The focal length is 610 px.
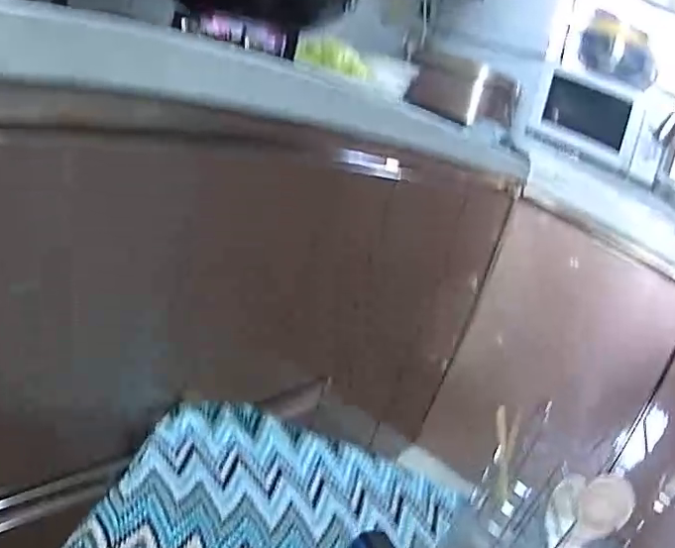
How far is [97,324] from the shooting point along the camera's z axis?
1.469 feet

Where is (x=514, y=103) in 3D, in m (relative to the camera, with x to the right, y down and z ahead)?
(0.538, -0.499, 1.691)

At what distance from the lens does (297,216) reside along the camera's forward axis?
2.043 ft

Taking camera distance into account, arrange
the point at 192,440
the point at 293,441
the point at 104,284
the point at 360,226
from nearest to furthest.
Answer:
the point at 104,284
the point at 192,440
the point at 293,441
the point at 360,226

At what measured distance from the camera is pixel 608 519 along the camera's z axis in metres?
0.446

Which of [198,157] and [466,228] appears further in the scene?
[466,228]

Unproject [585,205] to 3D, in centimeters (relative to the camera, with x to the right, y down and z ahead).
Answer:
(53.2, -15.7, 121.6)

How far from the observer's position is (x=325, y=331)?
788mm

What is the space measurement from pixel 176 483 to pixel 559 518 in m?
0.325

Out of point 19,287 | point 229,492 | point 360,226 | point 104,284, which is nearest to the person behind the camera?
point 19,287

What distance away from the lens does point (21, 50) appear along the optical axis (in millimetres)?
299

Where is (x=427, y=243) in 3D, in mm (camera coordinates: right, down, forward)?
(144, -50, 957)

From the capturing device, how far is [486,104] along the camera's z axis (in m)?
1.606

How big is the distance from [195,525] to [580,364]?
1.037 meters

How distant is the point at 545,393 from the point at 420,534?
0.846m

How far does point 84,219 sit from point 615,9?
179.7 cm

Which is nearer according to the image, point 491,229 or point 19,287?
point 19,287

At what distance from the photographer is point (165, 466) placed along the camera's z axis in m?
0.484

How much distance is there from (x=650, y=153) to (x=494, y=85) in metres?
0.487

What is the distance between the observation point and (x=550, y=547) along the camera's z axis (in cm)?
41.7

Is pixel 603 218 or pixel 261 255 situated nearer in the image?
pixel 261 255

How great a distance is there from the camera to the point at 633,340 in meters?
1.176

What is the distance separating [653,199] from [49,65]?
5.477ft
